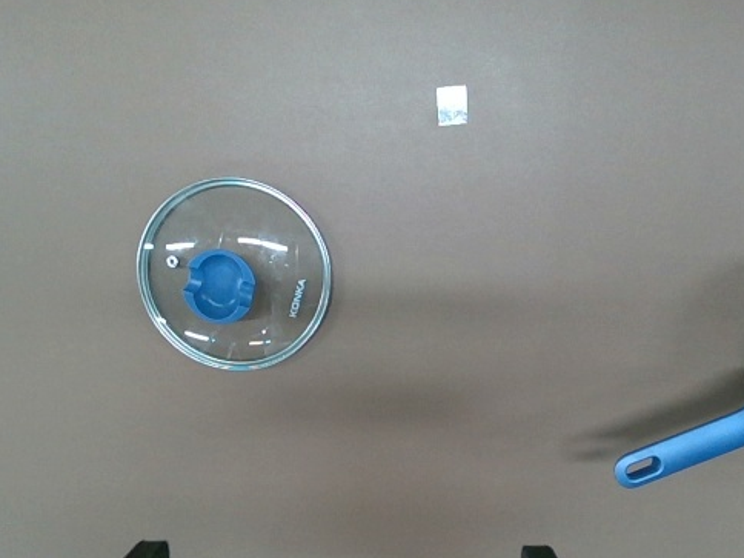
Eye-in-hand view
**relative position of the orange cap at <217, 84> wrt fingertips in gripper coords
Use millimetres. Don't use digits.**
no orange cap visible

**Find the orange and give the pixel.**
no orange visible

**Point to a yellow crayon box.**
not in the image

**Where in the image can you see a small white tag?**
<454, 105>

